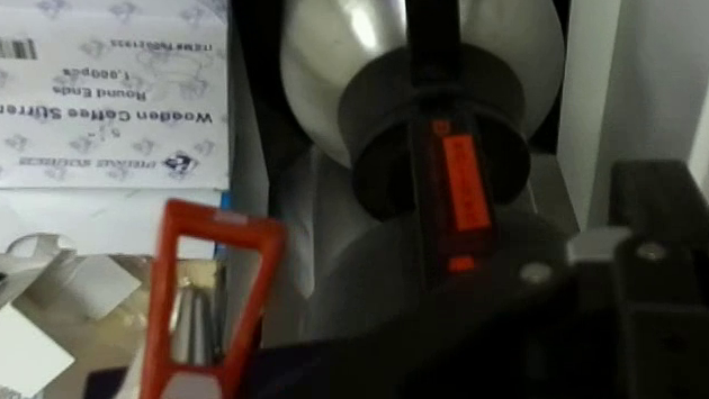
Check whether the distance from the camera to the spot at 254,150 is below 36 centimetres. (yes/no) no
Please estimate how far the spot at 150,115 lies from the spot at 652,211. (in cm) 45.1 centimetres
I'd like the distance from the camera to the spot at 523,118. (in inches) 17.4 inches
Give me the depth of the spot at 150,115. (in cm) 54.8 centimetres
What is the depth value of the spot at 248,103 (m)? 0.607 metres
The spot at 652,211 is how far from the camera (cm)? 13.8 centimetres
